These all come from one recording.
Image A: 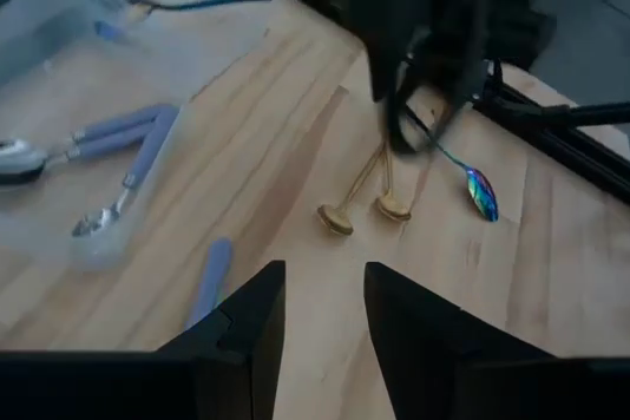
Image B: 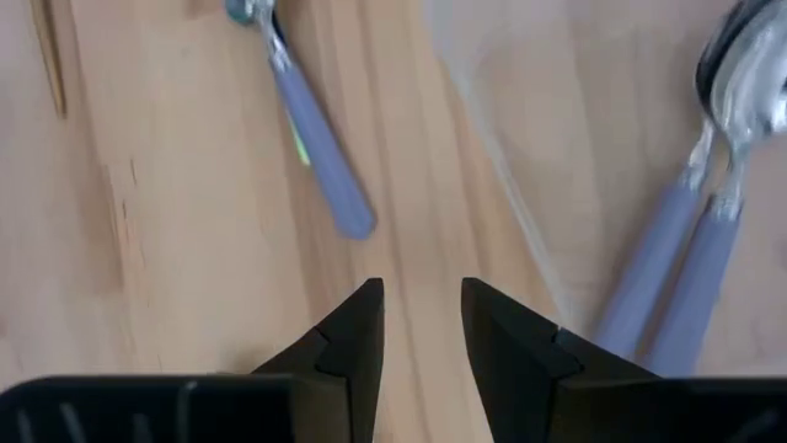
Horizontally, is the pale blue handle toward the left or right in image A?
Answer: Left
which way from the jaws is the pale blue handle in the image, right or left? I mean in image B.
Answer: Right
